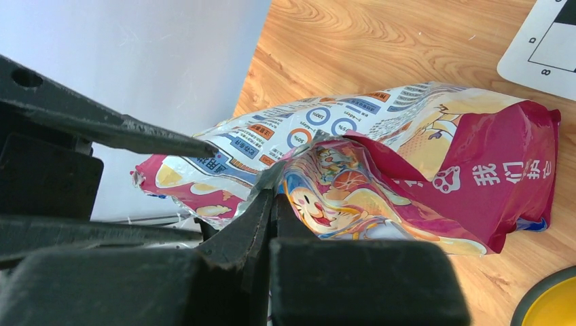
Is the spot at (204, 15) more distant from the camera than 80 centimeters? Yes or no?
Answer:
No
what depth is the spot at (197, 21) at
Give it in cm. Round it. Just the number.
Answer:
61
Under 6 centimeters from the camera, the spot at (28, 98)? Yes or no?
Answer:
No
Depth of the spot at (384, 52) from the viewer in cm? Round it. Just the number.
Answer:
41
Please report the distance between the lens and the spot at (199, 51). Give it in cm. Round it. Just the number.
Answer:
65
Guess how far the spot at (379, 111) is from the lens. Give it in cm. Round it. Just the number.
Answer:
28
